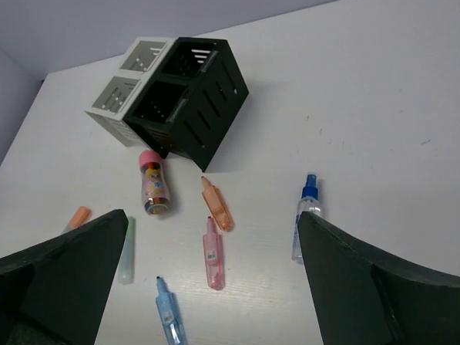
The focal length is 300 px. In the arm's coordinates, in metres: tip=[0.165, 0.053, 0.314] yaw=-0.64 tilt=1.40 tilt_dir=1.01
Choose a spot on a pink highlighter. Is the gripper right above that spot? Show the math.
Pink highlighter: pixel (213, 246)
Where the gripper would land: (307, 300)
Gap right in the picture ≈ -0.128 m
Gap up in the picture ≈ 0.080 m
Picture right, in the arm's axes = (cos(yaw), sin(yaw)) = (cos(-0.64), sin(-0.64)) = (0.802, -0.597)
Picture up, in the arm's axes = (-sin(yaw), cos(yaw)) = (0.597, 0.802)
Move = gap right × picture right + gap up × picture up = -0.128 × (0.802, -0.597) + 0.080 × (0.597, 0.802) = (-0.055, 0.141) m
Target = tip + move = (0.165, 0.053) + (-0.055, 0.141) = (0.110, 0.194) m
Length of the move = √((-0.055)² + 0.141²) = 0.151 m
Lined up (within 0.02 m)? 0.151 ≥ 0.02, so no
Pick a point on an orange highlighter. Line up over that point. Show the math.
Orange highlighter: pixel (216, 204)
Where the gripper would land: (307, 300)
Gap right in the picture ≈ -0.123 m
Gap up in the picture ≈ 0.149 m
Picture right, in the arm's axes = (cos(yaw), sin(yaw)) = (cos(-0.64), sin(-0.64)) = (0.802, -0.597)
Picture up, in the arm's axes = (-sin(yaw), cos(yaw)) = (0.597, 0.802)
Move = gap right × picture right + gap up × picture up = -0.123 × (0.802, -0.597) + 0.149 × (0.597, 0.802) = (-0.010, 0.193) m
Target = tip + move = (0.165, 0.053) + (-0.010, 0.193) = (0.155, 0.246) m
Length of the move = √((-0.010)² + 0.193²) = 0.193 m
Lined up before the move (within 0.02 m)? 0.193 ≥ 0.02, so no
